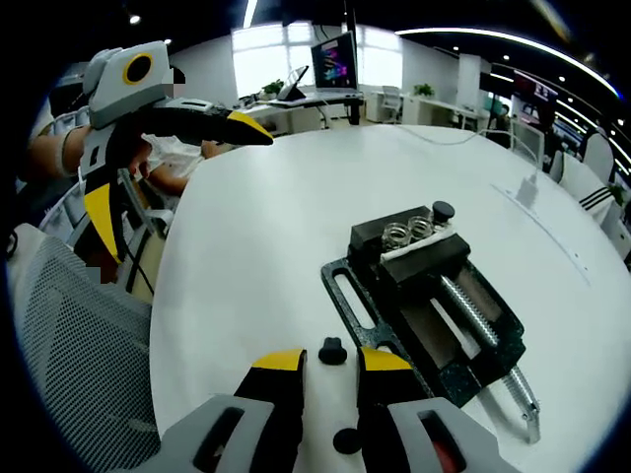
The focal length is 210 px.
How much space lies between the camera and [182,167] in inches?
27.11

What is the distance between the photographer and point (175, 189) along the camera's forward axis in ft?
2.17

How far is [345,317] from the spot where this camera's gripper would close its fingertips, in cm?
2.8

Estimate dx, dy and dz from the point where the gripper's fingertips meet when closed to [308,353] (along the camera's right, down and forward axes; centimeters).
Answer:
(-1.6, 1.0, 0.8)

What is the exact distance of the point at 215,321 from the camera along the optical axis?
151mm

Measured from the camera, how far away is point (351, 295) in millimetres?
164

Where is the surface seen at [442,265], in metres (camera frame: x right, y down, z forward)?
(0.080, 0.010, 0.128)

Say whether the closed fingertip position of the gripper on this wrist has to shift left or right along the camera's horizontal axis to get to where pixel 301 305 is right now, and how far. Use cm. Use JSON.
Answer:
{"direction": "left", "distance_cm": 2.3}

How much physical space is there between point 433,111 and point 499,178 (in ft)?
12.69

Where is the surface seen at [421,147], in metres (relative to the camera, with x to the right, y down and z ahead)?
(0.241, -0.260, 0.442)

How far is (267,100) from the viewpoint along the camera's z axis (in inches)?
90.28

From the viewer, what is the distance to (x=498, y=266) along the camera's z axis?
0.572 feet

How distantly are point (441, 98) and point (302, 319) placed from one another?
590.0 centimetres

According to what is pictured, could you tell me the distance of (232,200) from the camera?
0.29 meters

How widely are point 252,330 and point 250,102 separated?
10.671ft

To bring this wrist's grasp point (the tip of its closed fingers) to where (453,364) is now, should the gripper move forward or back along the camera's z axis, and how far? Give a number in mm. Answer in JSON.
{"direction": "back", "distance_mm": 30}

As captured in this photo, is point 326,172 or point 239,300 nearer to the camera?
point 239,300

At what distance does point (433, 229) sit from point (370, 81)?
4.94 m

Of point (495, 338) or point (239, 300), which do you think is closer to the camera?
point (495, 338)

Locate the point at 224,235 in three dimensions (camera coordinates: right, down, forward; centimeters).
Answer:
(-12.2, -1.9, 23.0)

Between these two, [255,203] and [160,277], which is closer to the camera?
[160,277]

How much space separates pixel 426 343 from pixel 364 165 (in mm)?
320

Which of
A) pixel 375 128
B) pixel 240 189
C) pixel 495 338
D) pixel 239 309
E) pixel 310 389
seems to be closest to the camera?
pixel 495 338

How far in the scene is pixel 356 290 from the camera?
16.6 centimetres

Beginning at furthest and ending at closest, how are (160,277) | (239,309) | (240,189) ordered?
1. (240,189)
2. (160,277)
3. (239,309)

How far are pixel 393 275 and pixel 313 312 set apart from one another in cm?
7.0

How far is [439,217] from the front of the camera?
140 mm
